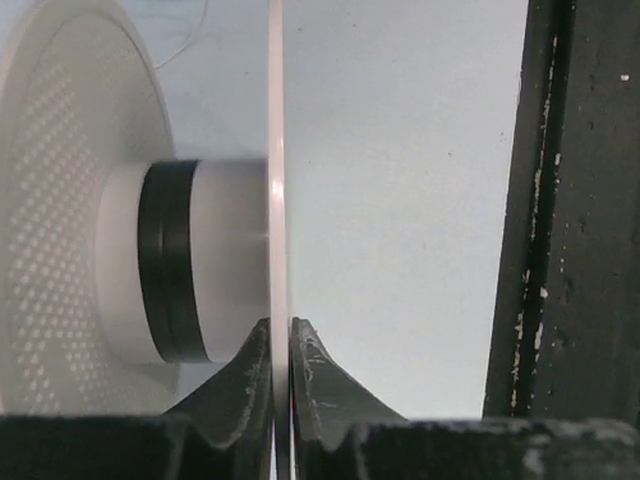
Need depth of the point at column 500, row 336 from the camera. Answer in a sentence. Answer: Along the camera's viewing axis, the point at column 500, row 336 is 29.0 cm out.
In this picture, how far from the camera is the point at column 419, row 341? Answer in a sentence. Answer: Seen from the camera, the point at column 419, row 341 lies at a depth of 29.1 cm.
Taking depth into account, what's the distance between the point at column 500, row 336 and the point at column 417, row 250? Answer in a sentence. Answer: The actual distance between the point at column 500, row 336 and the point at column 417, row 250 is close to 6.8 cm.
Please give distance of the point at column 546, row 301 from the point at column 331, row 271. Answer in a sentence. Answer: The distance separating the point at column 546, row 301 and the point at column 331, row 271 is roughly 12.2 cm.
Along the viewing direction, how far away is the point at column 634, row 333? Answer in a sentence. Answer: The point at column 634, row 333 appears at a camera distance of 27.9 cm.
